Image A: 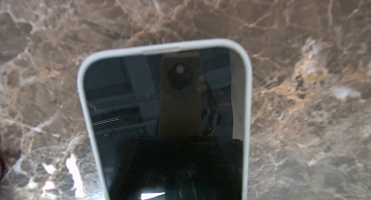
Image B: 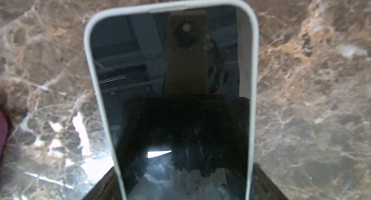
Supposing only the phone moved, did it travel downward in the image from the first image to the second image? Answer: no
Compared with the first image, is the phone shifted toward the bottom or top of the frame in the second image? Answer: top
